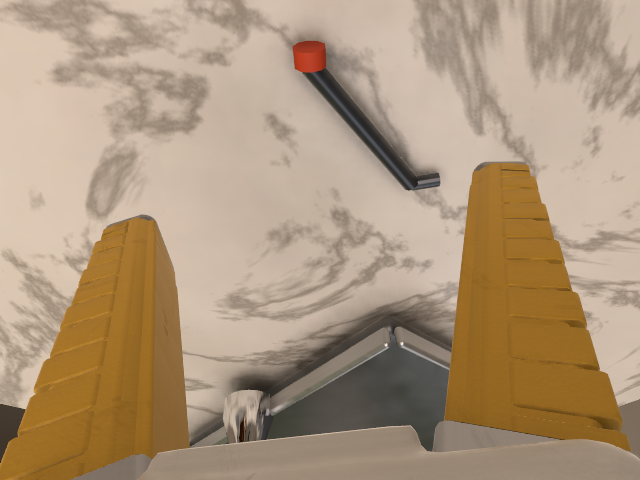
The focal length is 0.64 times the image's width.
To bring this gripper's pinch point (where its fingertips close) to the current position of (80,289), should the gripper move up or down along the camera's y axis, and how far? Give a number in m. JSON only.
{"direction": "down", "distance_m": 0.021}

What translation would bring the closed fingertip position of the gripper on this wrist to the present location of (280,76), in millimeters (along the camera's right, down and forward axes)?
(-21, -87, 73)

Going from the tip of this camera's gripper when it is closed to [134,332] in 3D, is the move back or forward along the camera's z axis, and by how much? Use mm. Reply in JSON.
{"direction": "back", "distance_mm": 72}

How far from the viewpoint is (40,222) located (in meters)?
0.309

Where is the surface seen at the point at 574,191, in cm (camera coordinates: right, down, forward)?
(19.1, -3.6, 31.3)

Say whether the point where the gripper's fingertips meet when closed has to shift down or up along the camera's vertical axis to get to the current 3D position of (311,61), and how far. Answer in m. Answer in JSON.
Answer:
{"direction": "up", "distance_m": 0.086}

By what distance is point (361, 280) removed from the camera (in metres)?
0.374

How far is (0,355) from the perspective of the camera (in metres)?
0.431

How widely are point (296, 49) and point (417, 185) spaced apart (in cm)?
12.3

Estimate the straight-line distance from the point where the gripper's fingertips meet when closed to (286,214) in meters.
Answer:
0.150

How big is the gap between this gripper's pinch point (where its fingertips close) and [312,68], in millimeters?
99

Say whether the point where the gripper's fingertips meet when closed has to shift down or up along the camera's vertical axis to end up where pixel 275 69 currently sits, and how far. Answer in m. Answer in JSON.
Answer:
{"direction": "up", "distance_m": 0.090}

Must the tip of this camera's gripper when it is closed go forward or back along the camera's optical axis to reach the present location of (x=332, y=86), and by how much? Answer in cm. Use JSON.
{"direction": "forward", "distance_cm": 6.5}

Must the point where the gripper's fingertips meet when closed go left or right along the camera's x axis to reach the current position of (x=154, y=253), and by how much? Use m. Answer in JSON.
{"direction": "left", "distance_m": 0.051}

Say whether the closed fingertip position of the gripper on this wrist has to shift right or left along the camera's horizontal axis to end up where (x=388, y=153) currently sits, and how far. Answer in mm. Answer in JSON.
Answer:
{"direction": "right", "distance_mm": 46}

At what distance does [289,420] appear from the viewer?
0.522 meters

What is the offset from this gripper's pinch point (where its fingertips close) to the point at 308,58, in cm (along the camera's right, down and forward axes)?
(-0.4, -8.7, 4.9)

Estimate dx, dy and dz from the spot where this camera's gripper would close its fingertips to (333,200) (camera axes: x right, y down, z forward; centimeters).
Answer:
(1.2, -2.1, 14.0)
